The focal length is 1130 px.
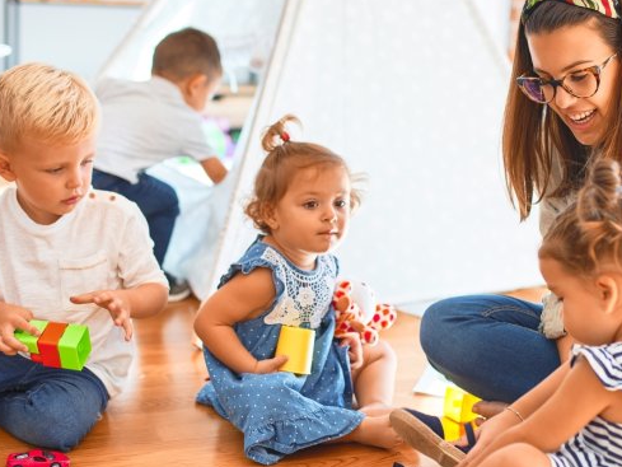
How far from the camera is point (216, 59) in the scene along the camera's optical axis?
266cm

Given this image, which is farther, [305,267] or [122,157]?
[122,157]

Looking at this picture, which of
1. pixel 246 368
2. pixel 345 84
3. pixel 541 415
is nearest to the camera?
pixel 541 415

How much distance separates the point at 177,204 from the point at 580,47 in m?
1.41

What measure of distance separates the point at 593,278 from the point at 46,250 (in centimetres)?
89

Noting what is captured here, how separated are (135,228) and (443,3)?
1.06m

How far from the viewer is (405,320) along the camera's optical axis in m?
2.40

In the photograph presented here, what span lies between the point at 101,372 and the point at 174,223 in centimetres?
93

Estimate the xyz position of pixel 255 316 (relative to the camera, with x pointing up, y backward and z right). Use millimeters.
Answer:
(-130, -1780, -88)

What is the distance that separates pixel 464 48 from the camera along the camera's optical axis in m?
2.55

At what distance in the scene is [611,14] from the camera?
56.5 inches

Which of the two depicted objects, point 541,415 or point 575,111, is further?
point 575,111

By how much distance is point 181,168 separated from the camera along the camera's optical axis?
298 cm

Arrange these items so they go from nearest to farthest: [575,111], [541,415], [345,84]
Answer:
1. [541,415]
2. [575,111]
3. [345,84]

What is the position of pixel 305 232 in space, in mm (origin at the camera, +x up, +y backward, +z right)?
(2, -1746, -8)

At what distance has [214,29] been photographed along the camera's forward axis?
2.84 metres

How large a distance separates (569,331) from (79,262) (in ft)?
2.63

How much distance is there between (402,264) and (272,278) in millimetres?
819

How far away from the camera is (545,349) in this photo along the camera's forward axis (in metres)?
1.66

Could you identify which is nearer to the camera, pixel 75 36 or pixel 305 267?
pixel 305 267

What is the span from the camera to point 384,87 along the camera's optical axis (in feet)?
8.16

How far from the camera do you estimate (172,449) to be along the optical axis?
1.69 metres

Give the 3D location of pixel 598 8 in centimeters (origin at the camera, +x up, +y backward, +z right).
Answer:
(29, -143, 37)
